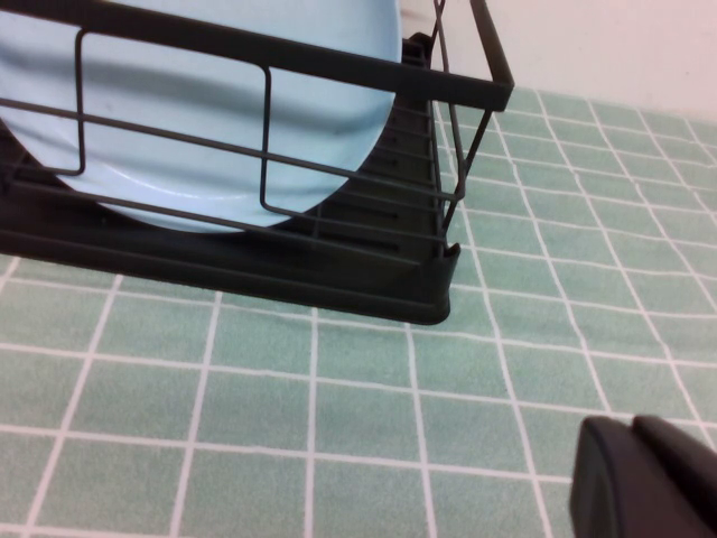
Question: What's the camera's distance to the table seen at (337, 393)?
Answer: 31.0 cm

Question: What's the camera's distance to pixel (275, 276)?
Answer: 34.5 cm

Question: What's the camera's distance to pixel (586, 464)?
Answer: 10.9 cm

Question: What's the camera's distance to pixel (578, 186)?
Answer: 48.8 cm

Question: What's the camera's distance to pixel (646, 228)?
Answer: 46.7 cm

